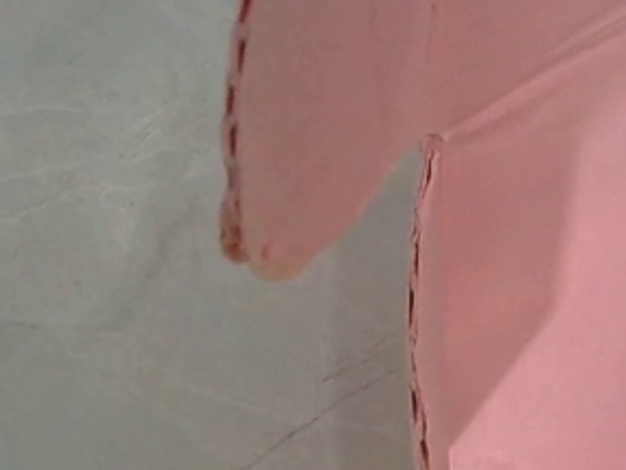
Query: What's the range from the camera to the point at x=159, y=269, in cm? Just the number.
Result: 21.7
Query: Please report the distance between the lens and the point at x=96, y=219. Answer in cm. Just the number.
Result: 22.0
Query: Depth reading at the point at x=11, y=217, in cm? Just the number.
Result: 21.6
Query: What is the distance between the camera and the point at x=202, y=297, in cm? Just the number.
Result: 21.6
